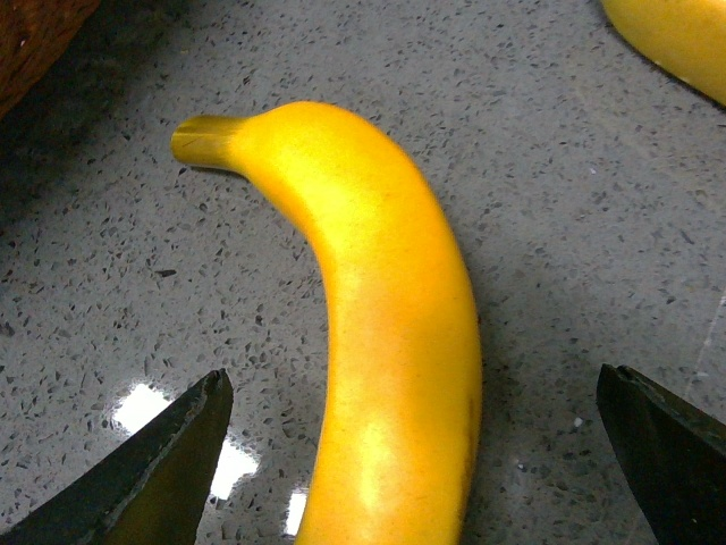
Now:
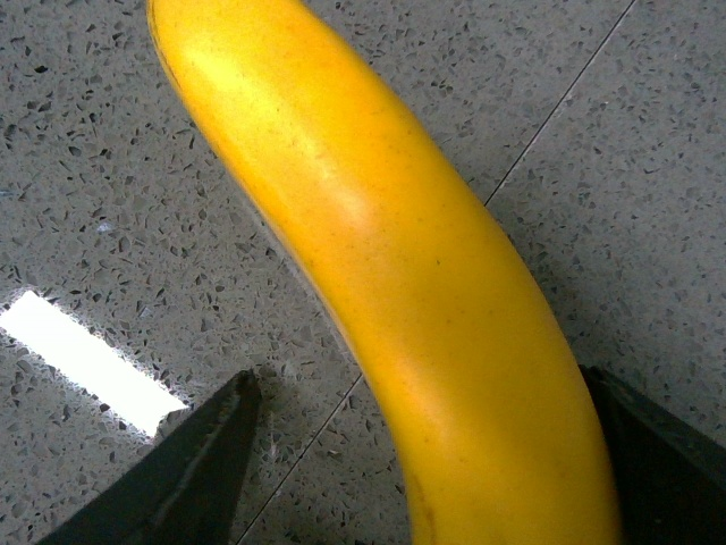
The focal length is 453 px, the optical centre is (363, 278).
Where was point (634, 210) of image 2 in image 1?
out of view
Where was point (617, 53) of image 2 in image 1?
out of view
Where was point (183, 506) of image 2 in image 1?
on the gripper
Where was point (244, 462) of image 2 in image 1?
on the gripper
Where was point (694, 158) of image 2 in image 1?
out of view
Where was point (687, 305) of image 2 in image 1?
out of view
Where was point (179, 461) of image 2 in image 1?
on the gripper
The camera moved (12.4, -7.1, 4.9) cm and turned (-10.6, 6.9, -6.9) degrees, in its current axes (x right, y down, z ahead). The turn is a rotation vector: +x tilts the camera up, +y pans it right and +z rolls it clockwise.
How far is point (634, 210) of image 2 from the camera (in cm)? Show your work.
In image 1: out of view, so can't triangulate
Estimated depth ≈ 12.2 cm
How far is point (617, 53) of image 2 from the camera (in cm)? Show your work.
In image 1: out of view, so can't triangulate
Estimated depth ≈ 12.9 cm
